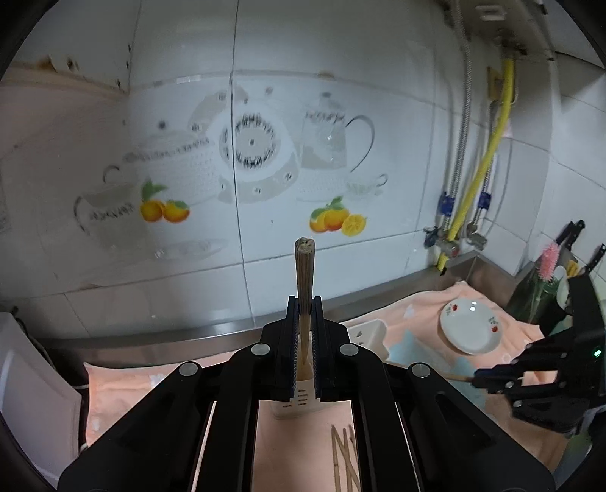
Prompt: I need the actual distance from the surface at x=336, y=441 to the surface at x=439, y=335, not the on-screen one. [centimeters] Digits only.
Response: 34.1

Prompt: Checking: how far is the surface at x=404, y=358 from my camera right now? [centimeters] Digits only.
Response: 41.6

Prompt: which one closer to camera, the surface at x=142, y=222 or the surface at x=324, y=329?
Response: surface at x=324, y=329

Prompt: What distance is the surface at x=296, y=122 from the camera at? [centimeters] Digits only.
Response: 25.7

Prompt: If I'm looking through this camera, how far away is the surface at x=336, y=441? [centimeters] Digits only.
Response: 27.1

Prompt: The surface at x=439, y=335 or the surface at x=172, y=101, farther from camera?
Response: surface at x=439, y=335

Prompt: Let me check the distance from the surface at x=296, y=122 to the surface at x=142, y=222. [centimeters] Digits only.
Response: 22.8

